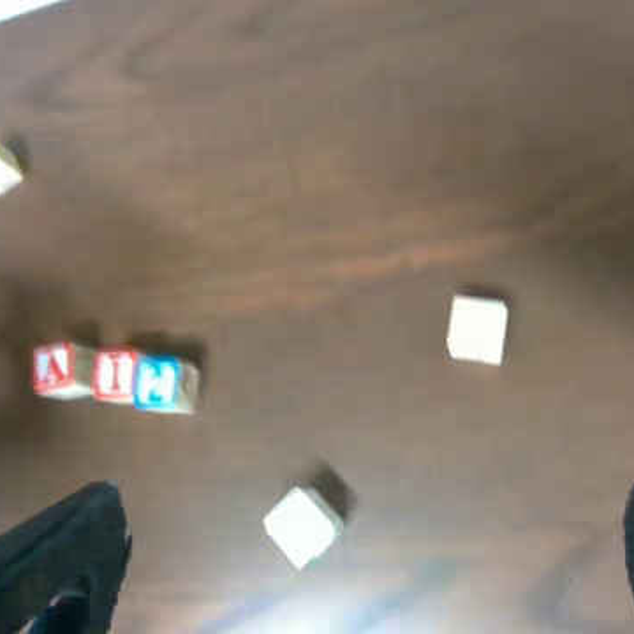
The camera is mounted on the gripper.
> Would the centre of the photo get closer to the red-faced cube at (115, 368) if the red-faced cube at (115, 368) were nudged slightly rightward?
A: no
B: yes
B
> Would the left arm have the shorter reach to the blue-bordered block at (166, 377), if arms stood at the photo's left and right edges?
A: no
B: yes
B
